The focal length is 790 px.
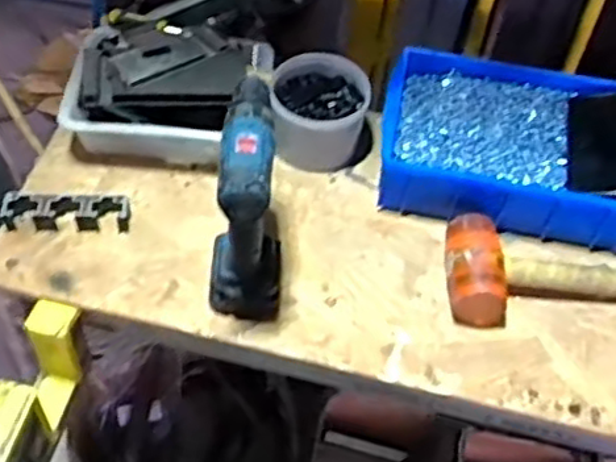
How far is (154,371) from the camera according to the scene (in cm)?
131.9

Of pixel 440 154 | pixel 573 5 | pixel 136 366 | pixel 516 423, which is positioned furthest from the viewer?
pixel 136 366

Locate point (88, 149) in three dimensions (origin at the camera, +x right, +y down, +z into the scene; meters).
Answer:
(-0.267, -0.100, 0.949)

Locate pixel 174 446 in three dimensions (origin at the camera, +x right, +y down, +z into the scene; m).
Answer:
(-0.222, 0.359, 1.296)

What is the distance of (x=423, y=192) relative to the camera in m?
0.887

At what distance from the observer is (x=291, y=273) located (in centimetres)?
85.8

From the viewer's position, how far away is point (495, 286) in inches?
31.57

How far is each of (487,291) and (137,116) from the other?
449 mm

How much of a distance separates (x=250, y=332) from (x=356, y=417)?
0.594 meters

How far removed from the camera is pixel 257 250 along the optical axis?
0.775m

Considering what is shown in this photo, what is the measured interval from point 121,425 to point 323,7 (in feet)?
2.407

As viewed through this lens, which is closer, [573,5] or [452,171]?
[452,171]

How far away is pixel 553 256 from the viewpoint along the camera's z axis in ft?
2.884

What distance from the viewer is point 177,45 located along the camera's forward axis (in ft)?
2.979

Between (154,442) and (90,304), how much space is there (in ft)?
1.747

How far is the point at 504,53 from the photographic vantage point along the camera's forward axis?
1.137m

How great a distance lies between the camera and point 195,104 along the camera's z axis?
894 millimetres

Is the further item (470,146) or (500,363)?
(470,146)

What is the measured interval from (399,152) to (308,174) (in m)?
0.121

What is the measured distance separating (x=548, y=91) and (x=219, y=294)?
47.0 cm

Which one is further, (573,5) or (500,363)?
(573,5)

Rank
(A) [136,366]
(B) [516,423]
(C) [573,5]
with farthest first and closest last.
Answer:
(A) [136,366] → (C) [573,5] → (B) [516,423]

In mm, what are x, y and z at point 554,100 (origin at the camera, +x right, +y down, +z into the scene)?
(295, -156, 952)
